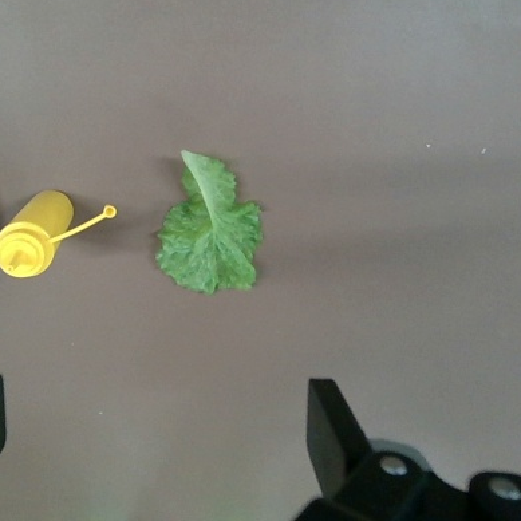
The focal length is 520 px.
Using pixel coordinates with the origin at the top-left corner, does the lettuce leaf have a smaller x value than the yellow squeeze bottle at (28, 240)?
no

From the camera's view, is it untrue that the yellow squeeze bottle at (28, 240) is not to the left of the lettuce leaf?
yes

